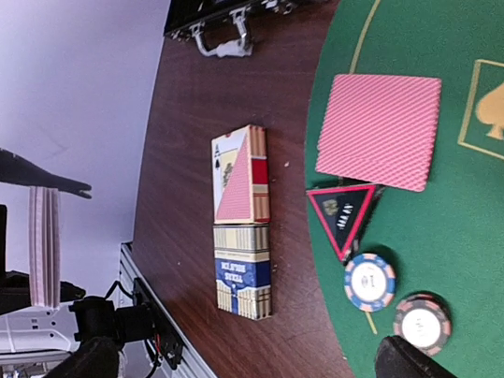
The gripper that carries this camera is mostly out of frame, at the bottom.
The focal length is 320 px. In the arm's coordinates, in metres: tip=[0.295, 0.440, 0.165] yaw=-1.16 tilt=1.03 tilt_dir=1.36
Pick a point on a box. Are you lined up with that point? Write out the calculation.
Box: pixel (240, 168)
Where the gripper would land if it went straight down: (424, 288)
Error right in the picture ≈ -0.163 m
Error up in the picture ≈ 0.101 m
Picture right, in the arm's axes = (cos(yaw), sin(yaw)) = (cos(-1.16), sin(-1.16)) = (0.399, -0.917)
Picture up, in the arm's axes = (-sin(yaw), cos(yaw)) = (0.917, 0.399)
Move = error right · picture right + error up · picture up = -0.163 · (0.399, -0.917) + 0.101 · (0.917, 0.399) = (0.028, 0.190) m
Goal = tip + move = (0.295, 0.440) + (0.028, 0.190) = (0.323, 0.630) m
Length of the move = √(0.028² + 0.190²) = 0.192 m
Lined up (within 0.02 m)? 0.192 ≥ 0.02, so no
